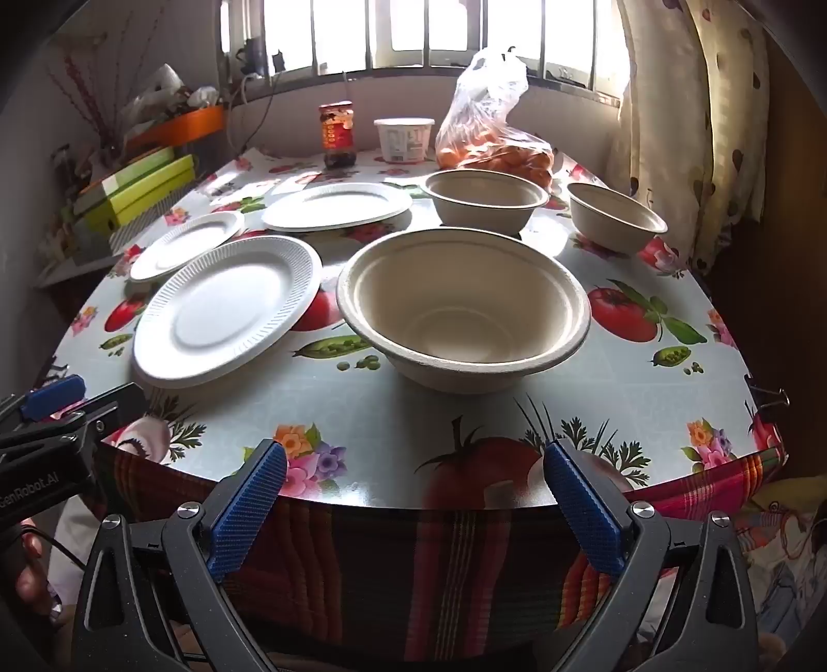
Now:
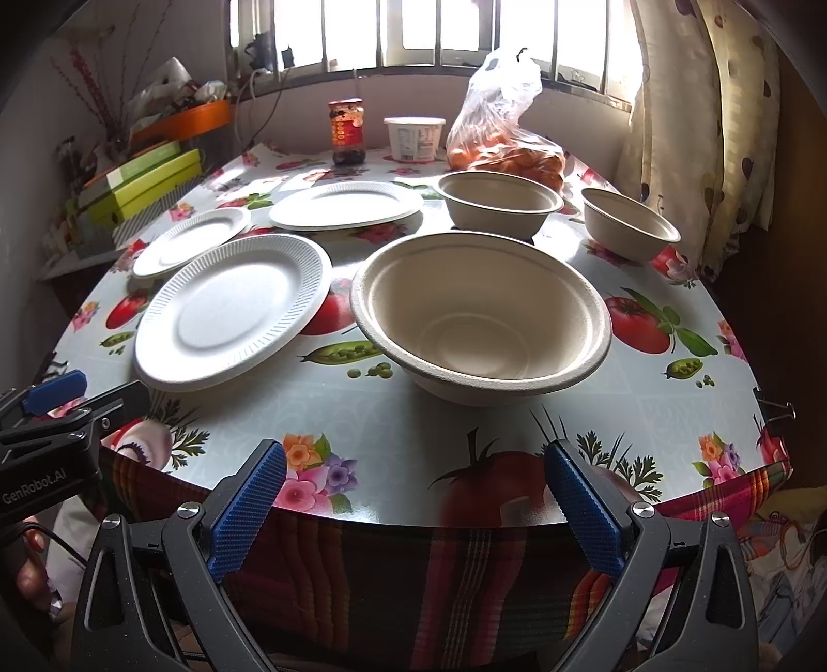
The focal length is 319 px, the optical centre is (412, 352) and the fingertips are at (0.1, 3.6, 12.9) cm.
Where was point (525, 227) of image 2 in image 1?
[512, 223]
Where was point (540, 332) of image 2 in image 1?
[522, 321]
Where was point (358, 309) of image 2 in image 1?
[344, 304]
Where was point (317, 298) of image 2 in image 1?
[307, 295]
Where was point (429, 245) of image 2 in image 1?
[414, 242]
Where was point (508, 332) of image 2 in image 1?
[492, 323]
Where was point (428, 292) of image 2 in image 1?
[414, 286]
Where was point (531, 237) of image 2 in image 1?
[518, 232]
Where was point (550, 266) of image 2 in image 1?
[533, 259]
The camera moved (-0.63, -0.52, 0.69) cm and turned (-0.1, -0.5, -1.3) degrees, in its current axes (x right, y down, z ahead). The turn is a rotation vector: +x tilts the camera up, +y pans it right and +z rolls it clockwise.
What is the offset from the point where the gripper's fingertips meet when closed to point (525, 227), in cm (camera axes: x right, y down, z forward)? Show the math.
Same point in image 1: (512, 223)
Lens distortion: too large to triangulate
Estimated depth ≈ 26.2 cm
Right of the camera ≈ 10.3 cm
Down from the camera ≈ -11.4 cm
From the fingertips = (right, down, depth) - fingertips = (10.3, -11.4, 26.2) - (0.1, 3.6, 12.9) = (10.2, -15.0, 13.3) cm
Between the fingers? no
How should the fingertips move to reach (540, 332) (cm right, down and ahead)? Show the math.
Same point in image 1: (522, 321)
Lens distortion: too large to triangulate
Estimated depth ≈ 18.1 cm
Right of the camera ≈ 7.7 cm
Down from the camera ≈ -1.2 cm
From the fingertips = (right, down, depth) - fingertips = (7.7, -1.2, 18.1) - (0.1, 3.6, 12.9) = (7.6, -4.8, 5.2) cm
Between the fingers? no
